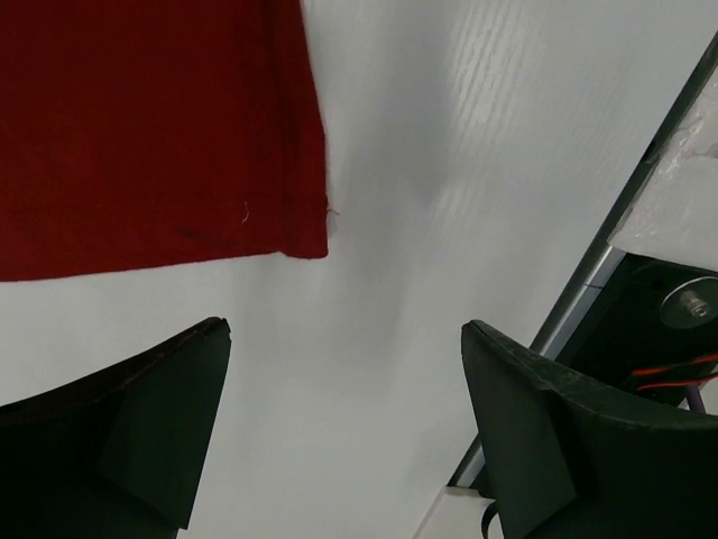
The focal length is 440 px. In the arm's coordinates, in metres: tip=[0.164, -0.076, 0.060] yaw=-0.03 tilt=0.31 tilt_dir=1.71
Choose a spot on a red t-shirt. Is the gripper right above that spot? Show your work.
Red t-shirt: pixel (163, 135)
Spot straight below the gripper: (355, 242)
Error right in the image ≈ -0.073 m
Error up in the image ≈ 0.049 m
Image right, in the arm's axes = (cos(yaw), sin(yaw)) = (cos(-0.03), sin(-0.03)) = (1.000, -0.030)
Image up, in the arm's axes = (-sin(yaw), cos(yaw)) = (0.030, 1.000)
Move = error right * image right + error up * image up = -0.073 * (1.000, -0.030) + 0.049 * (0.030, 1.000) = (-0.072, 0.051) m
Target = tip + move = (0.164, -0.076) + (-0.072, 0.051) = (0.092, -0.025) m
Length of the move = sqrt((-0.072)^2 + 0.051^2) = 0.088 m
Lined up (within 0.02 m)? 0.088 >= 0.02, so no
